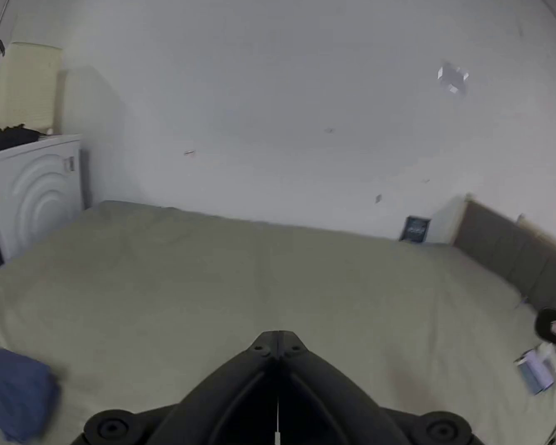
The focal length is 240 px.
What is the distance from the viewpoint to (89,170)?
1026 millimetres

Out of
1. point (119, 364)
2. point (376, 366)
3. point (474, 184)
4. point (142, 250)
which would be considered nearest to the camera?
point (119, 364)

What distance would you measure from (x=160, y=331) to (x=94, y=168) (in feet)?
3.650

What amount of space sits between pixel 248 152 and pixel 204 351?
2.919ft

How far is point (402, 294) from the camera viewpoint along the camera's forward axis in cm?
75.1

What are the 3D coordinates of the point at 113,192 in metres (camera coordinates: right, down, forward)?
(-0.886, -0.169, 1.081)

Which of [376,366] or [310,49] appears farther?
[310,49]

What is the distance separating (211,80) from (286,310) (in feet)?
3.329

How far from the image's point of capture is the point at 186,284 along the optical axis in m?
0.569

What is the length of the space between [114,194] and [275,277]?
1.011 meters

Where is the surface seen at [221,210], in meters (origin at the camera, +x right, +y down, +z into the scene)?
(-0.277, -0.061, 1.151)

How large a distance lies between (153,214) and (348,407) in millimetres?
1003

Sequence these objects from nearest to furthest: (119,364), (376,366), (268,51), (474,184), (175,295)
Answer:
1. (119,364)
2. (376,366)
3. (175,295)
4. (268,51)
5. (474,184)

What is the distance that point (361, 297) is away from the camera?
2.289ft

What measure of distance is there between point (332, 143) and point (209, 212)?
694mm

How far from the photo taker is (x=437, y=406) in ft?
1.085

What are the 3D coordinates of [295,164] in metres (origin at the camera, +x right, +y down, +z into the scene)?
(0.082, -0.276, 1.105)

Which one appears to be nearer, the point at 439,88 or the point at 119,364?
the point at 119,364

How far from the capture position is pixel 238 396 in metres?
0.060

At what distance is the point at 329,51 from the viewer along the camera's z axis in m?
0.926

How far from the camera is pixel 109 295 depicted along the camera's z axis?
1.452 feet

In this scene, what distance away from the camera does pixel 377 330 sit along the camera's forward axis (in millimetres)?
556
